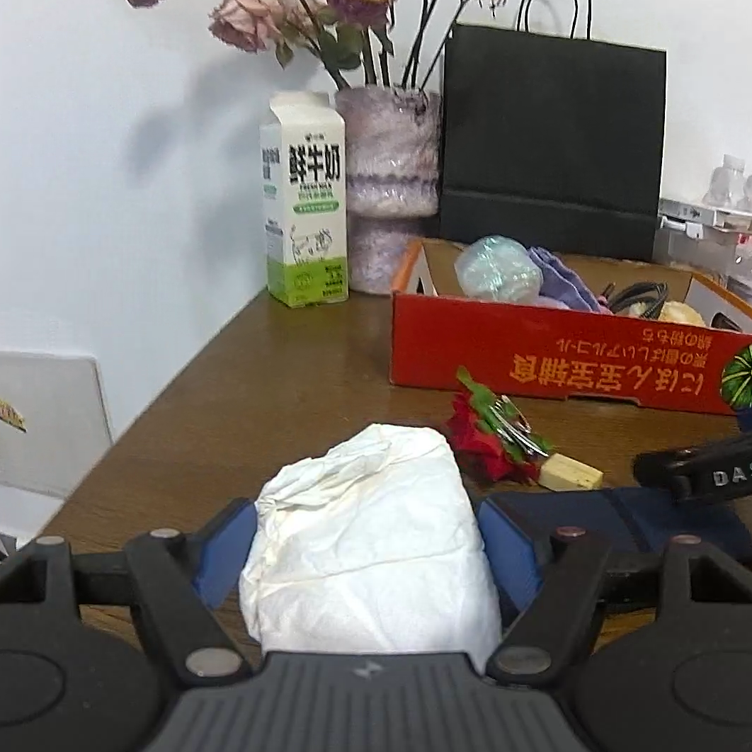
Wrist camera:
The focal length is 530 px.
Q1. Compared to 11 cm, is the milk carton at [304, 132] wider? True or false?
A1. False.

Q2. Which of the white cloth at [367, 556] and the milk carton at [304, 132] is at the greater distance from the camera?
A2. The milk carton.

